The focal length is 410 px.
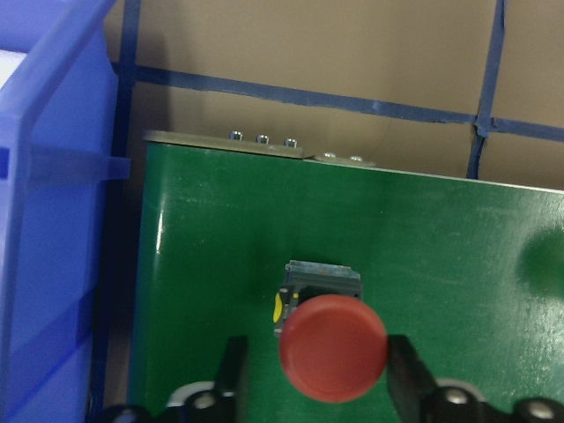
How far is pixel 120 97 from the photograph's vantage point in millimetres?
263

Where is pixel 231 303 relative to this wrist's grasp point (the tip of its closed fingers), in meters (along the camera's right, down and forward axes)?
(-0.040, -0.011, 0.050)

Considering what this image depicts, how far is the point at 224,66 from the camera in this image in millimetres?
269

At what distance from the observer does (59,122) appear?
0.175 meters

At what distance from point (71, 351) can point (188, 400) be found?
0.154 meters

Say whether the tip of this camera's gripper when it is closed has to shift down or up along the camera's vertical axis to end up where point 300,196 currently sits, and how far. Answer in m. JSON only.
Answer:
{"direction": "up", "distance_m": 0.066}

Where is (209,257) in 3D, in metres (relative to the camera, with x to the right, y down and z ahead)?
(-0.038, 0.023, 0.208)

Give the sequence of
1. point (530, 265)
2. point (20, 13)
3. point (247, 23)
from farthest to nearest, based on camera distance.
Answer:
point (247, 23)
point (530, 265)
point (20, 13)

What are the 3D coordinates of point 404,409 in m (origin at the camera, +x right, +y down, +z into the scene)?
(0.036, 0.058, 0.121)

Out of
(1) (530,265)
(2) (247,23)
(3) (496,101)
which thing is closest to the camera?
(1) (530,265)

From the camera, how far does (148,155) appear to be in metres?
0.205

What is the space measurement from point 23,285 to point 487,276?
0.226 metres

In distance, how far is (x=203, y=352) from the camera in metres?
0.211

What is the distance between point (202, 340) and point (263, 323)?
3.2 centimetres

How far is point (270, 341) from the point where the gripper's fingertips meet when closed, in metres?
0.058

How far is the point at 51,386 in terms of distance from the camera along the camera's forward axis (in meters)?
0.208

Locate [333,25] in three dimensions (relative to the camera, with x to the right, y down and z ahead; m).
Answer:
(0.033, -0.126, 0.273)

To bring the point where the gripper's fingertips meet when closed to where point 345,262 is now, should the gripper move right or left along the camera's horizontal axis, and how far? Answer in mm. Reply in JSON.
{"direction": "right", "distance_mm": 20}

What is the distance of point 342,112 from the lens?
28.0cm

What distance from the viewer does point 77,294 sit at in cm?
22.9

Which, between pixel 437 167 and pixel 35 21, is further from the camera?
pixel 437 167

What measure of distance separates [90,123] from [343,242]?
0.147 metres

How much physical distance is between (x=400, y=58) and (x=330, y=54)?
0.161 feet

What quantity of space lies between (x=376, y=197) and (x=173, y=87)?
151mm

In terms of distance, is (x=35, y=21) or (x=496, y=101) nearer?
(x=35, y=21)

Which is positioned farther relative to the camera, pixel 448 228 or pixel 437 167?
pixel 437 167

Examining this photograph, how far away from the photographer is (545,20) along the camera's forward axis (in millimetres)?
288
